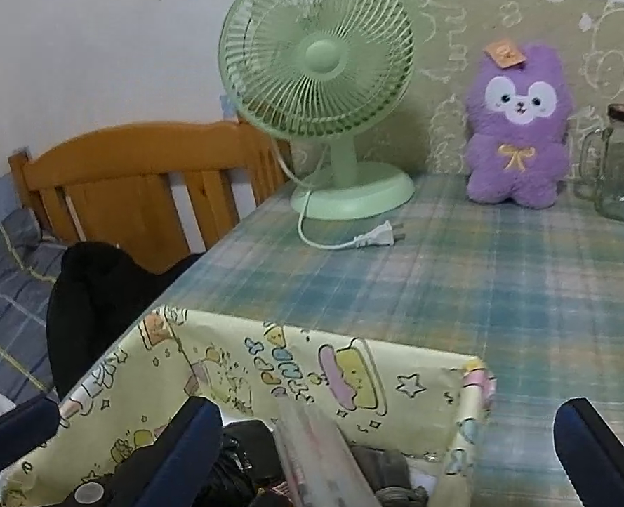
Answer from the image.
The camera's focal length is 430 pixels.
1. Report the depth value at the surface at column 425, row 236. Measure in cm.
47.5 cm.
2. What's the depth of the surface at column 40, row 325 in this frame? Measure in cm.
78.7 cm.
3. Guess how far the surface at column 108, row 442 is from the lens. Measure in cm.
20.9 cm.
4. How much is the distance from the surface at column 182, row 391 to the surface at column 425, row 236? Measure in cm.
31.9 cm.
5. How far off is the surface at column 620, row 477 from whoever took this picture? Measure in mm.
61 mm.
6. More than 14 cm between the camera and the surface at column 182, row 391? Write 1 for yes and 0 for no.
1
